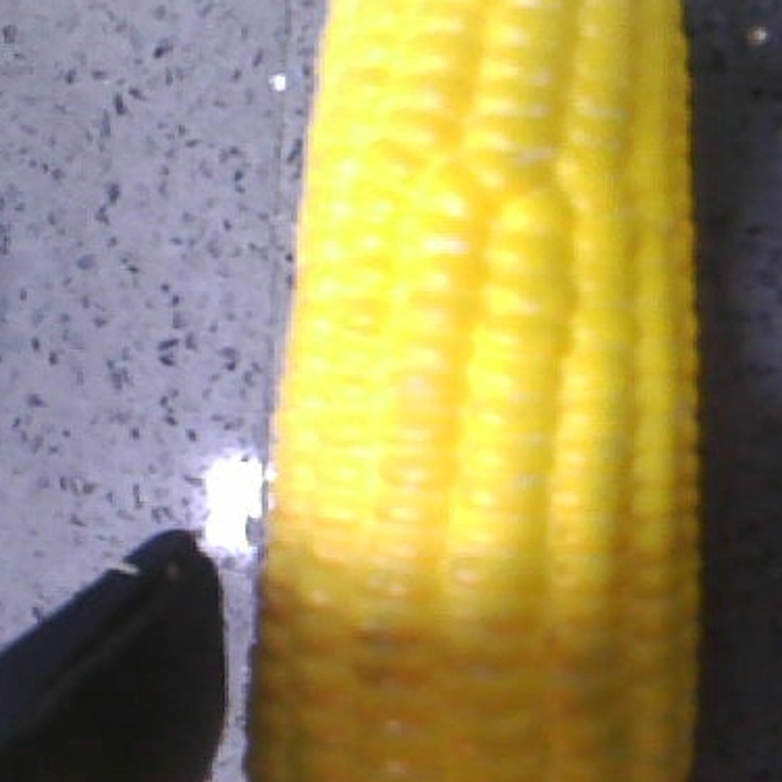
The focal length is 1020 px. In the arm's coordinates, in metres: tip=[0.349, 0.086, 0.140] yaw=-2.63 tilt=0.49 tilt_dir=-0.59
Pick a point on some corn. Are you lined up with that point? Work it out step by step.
Corn: at (477, 654)
Where the gripper would land: (554, 598)
Gap right in the image ≈ -0.001 m
Gap up in the image ≈ 0.000 m
Image right, in the arm's axes = (cos(yaw), sin(yaw)) = (cos(-2.63), sin(-2.63)) = (-0.872, -0.490)
Image up, in the arm's axes = (-sin(yaw), cos(yaw)) = (0.490, -0.872)
Move = gap right · image right + gap up · image up = -0.001 · (-0.872, -0.490) + 0.000 · (0.490, -0.872) = (0.001, 0.000) m
New position = tip + move = (0.349, 0.086) + (0.001, 0.000) = (0.350, 0.086) m
Distance to move = √(0.001² + 0.000²) = 0.001 m
Lined up (within 0.02 m)? 0.001 < 0.02, so yes
